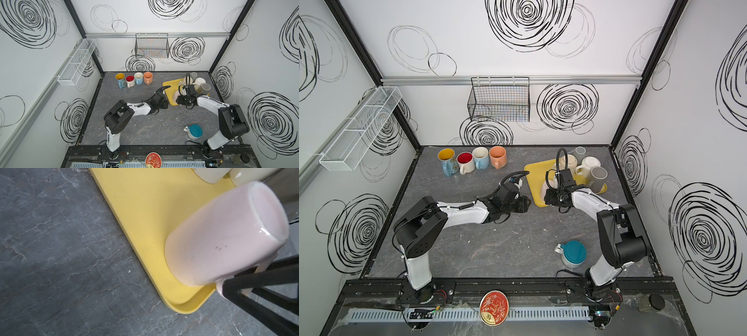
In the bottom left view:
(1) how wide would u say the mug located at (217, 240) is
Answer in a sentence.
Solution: The real-world width of the mug located at (217, 240) is close to 2.7 in.
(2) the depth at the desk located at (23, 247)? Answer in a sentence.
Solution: The desk located at (23, 247) lies at roughly 4.7 in from the camera.
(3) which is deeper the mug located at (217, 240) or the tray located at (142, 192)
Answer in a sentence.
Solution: Seen from the camera, of the mug located at (217, 240) and the tray located at (142, 192) the further one is the tray.
